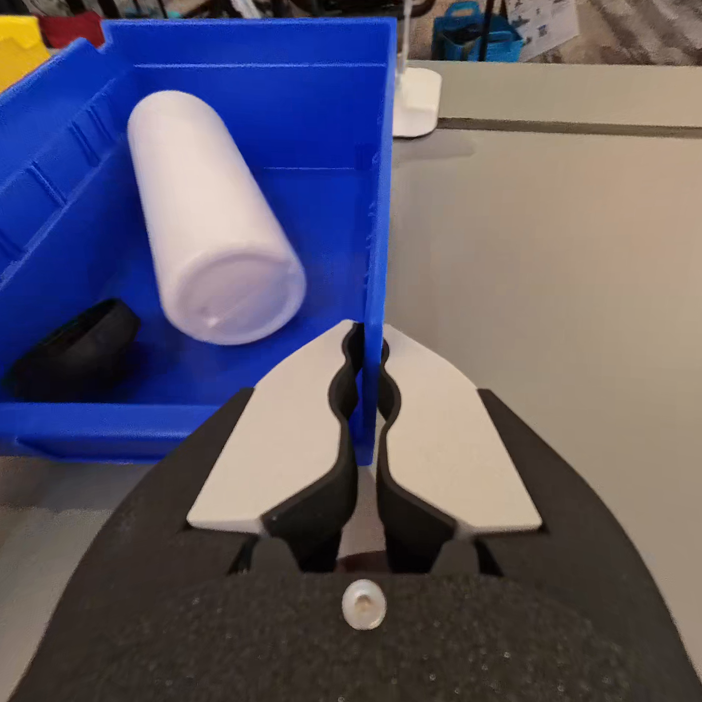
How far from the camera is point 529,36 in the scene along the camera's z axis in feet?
5.690

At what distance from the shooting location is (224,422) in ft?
0.278

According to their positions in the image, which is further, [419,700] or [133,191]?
[133,191]

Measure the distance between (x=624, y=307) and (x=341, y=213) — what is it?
8.43 inches

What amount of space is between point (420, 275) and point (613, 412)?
0.473 feet

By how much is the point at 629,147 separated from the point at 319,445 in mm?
432

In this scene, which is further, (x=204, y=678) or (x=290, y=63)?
(x=290, y=63)

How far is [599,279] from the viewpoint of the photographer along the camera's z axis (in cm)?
24.3

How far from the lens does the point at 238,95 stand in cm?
29.3

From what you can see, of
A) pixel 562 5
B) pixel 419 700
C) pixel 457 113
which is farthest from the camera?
pixel 562 5

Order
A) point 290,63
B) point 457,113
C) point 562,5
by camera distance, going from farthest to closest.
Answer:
1. point 562,5
2. point 457,113
3. point 290,63

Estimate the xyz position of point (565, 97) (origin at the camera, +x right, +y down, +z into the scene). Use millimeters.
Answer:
(243, -285, 396)

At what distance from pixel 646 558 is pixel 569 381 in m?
0.090

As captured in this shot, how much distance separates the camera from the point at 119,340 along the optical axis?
19.4cm

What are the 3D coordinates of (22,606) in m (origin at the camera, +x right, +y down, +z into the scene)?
(-0.139, 0.109, 0.157)

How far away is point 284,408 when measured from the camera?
0.088 meters

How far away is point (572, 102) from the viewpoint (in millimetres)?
387

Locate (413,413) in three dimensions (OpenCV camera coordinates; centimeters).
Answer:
(1.5, 1.5, 8.6)

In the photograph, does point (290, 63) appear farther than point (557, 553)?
Yes

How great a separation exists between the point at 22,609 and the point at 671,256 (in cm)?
42.3

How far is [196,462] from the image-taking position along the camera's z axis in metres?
0.075

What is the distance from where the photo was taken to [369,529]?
16.4 centimetres

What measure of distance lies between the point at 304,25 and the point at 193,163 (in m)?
0.141
